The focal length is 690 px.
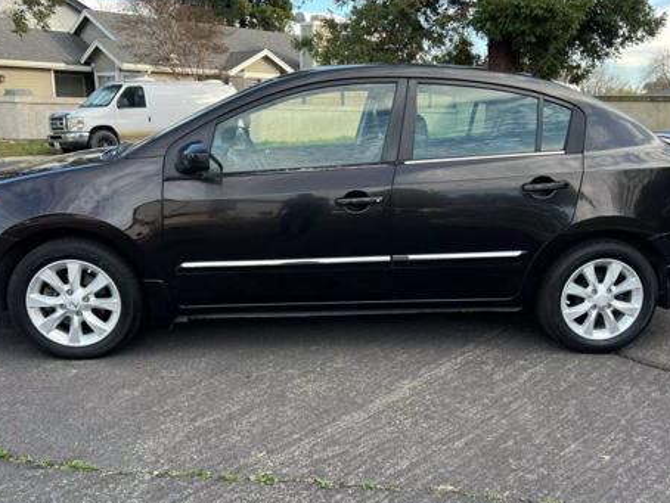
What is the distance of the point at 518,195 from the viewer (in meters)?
3.98

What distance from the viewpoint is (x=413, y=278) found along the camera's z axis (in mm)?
4043

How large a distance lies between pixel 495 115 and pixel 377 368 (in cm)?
164

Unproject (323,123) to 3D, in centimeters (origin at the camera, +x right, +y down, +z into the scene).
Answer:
(-6, -75, 410)

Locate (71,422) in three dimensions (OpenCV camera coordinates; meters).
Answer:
(-1.25, 0.81, 3.30)

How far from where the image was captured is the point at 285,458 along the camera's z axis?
299cm

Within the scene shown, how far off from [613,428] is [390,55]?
19276 millimetres

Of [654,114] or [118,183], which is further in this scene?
[654,114]

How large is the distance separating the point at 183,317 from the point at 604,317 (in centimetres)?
252

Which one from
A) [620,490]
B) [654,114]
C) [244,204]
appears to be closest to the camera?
[620,490]

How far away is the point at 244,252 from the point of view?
395 centimetres

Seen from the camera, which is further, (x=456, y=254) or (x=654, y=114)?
(x=654, y=114)

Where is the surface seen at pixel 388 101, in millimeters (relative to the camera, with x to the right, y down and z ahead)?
(316, -878, 4082)

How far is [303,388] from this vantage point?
3.69m

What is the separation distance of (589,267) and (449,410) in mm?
1365

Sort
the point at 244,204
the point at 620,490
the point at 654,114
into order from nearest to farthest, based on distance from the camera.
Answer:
the point at 620,490
the point at 244,204
the point at 654,114

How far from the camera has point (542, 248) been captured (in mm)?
4044

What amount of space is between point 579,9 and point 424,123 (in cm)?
1791

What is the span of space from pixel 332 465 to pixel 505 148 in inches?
84.6

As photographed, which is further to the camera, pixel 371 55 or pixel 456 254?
pixel 371 55

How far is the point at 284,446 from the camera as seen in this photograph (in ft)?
10.1

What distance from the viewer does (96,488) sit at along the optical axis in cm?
277

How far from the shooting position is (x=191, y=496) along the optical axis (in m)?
2.72
